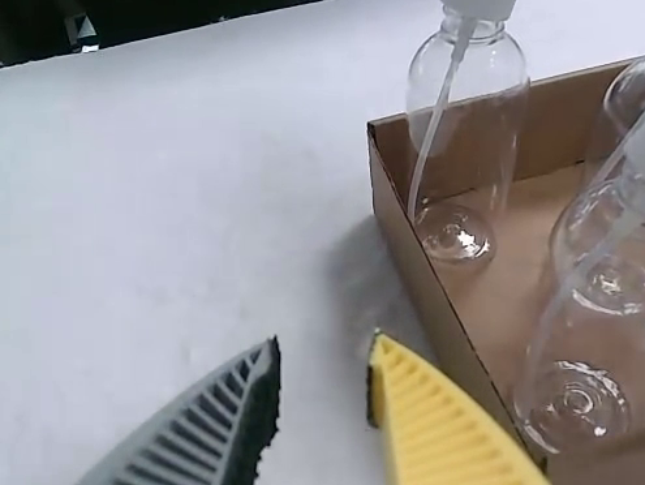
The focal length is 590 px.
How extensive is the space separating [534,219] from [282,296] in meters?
0.127

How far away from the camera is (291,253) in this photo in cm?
27.8

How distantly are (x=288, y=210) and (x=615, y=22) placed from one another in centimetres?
25.4

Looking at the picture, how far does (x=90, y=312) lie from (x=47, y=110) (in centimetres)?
14.7

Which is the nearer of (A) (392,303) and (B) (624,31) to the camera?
(A) (392,303)

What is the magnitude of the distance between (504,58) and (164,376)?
0.177 meters

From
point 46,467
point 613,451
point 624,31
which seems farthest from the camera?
point 624,31

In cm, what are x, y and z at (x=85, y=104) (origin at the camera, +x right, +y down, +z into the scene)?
(-14.0, -8.1, 34.6)

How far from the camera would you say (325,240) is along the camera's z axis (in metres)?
0.281

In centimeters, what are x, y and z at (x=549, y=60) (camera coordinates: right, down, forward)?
(13.7, -11.0, 35.9)

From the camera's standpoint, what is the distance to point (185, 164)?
314mm

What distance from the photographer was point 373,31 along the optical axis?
38.2cm

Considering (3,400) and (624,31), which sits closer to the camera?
(3,400)

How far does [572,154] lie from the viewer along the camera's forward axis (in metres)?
0.296

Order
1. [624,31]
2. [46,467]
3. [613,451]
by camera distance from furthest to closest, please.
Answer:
[624,31], [46,467], [613,451]

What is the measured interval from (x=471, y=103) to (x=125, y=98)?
226mm

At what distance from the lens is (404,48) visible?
1.221 ft

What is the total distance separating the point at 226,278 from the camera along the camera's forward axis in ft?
0.891

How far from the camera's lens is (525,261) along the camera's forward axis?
270 millimetres

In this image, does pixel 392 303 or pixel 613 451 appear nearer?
pixel 613 451

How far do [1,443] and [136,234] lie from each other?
0.106m

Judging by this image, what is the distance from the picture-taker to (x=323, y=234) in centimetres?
28.4

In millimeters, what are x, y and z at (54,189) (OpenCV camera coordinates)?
(-139, -27, 306)
